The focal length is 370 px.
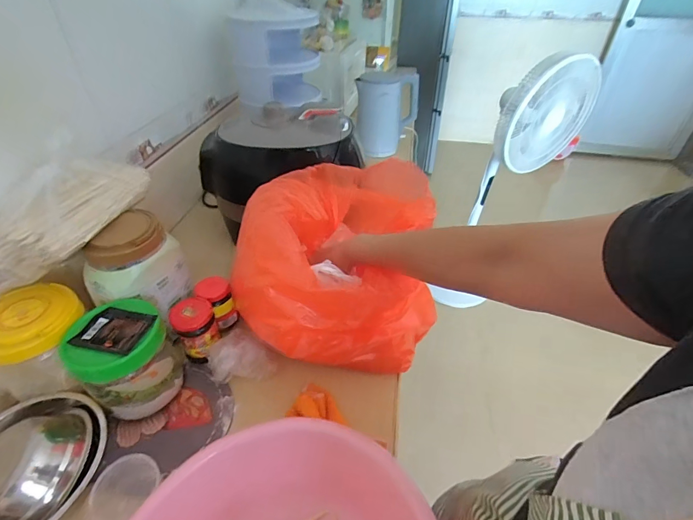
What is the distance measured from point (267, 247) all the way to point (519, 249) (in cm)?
26.8

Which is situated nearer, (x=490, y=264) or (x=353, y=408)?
(x=490, y=264)

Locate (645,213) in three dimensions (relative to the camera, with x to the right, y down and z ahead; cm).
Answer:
(18.9, -3.0, 23.4)

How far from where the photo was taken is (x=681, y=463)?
0.549 ft

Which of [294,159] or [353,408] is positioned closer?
[353,408]

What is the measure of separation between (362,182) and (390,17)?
5.706 feet

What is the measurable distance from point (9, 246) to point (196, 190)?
56.7 cm

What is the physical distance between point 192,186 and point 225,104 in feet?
0.923

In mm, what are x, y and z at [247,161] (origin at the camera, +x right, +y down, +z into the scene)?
(-200, -198, 742)

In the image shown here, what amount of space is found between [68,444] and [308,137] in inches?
24.83

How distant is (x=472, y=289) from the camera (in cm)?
41.4

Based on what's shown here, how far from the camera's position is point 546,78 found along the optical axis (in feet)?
3.712

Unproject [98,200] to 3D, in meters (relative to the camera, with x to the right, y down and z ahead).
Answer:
(-0.371, -0.090, 0.553)

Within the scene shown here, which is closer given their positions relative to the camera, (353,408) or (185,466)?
(185,466)

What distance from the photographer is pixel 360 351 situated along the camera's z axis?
52.7 centimetres

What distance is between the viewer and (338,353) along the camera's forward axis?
0.520 meters

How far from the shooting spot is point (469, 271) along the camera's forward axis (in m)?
0.402

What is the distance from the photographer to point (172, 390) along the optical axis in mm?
556

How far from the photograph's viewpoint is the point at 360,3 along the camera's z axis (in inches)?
71.07

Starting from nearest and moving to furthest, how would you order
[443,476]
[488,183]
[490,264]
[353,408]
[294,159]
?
[490,264], [353,408], [294,159], [443,476], [488,183]

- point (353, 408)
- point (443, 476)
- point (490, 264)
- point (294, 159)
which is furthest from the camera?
point (443, 476)

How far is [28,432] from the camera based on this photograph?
455 mm

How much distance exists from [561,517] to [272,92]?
108.1 centimetres
